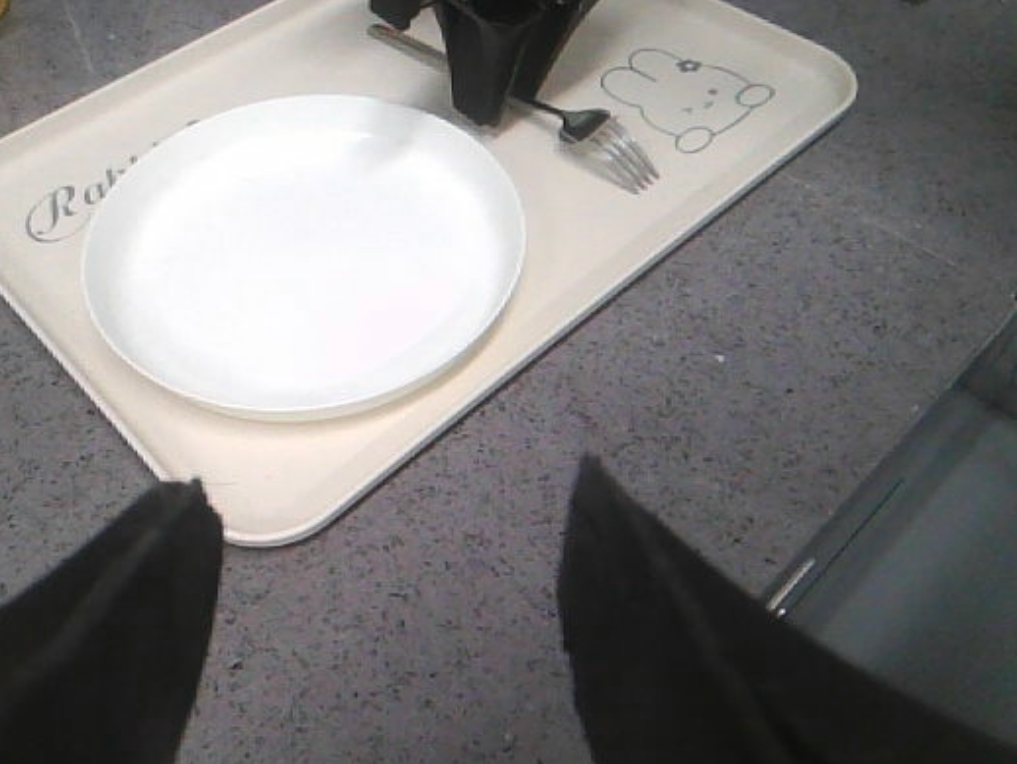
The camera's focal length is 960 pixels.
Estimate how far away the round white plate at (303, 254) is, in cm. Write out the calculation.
Physical span ≈ 18.0 cm
Edge pixels: (85, 256), (521, 256)
Apparent span = 521 − 85 = 436 px
Depth = focal length × physical span / apparent span = 960 × 18.0 / 436 = 39.6 cm
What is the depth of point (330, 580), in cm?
32.4
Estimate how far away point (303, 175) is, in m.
0.447
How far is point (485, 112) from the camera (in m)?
0.446
